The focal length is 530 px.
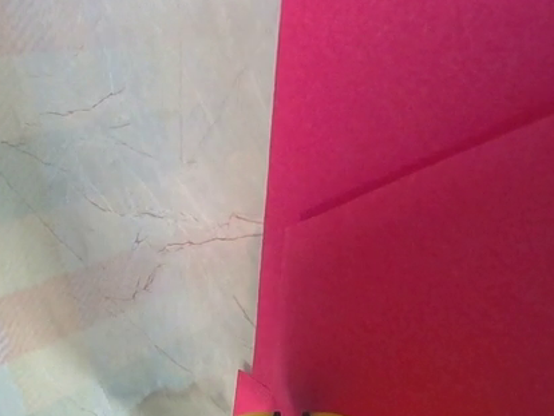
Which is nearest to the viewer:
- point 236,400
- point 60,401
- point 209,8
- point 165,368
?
point 209,8

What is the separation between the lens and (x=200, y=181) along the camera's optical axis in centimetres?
9.7

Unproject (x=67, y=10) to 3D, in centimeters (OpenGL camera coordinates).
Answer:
(-4.5, 4.2, -11.5)

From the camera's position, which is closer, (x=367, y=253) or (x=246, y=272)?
(x=367, y=253)

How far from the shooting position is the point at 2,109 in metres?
0.165

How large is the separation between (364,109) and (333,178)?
1.1 cm

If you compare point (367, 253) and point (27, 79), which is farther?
point (27, 79)

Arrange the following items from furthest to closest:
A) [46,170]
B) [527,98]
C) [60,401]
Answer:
[60,401] > [46,170] > [527,98]

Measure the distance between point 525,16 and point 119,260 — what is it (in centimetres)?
10.9

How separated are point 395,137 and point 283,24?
0.073ft

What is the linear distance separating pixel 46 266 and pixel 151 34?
0.113 meters

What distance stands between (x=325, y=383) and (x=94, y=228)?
8.2 cm

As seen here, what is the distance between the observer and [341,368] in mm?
80

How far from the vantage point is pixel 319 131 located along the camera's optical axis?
7.1cm

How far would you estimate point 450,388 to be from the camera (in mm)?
66

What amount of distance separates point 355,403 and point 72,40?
3.76 inches

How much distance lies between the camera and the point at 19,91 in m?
0.150

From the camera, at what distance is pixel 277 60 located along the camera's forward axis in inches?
2.90

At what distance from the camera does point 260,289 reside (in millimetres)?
90

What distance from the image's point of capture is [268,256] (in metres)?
0.086

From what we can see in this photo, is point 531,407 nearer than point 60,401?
Yes

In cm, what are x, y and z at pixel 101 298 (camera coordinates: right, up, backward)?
(-5.0, -2.6, -15.0)

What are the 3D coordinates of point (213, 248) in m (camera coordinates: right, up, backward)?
(-0.012, -0.008, -0.099)
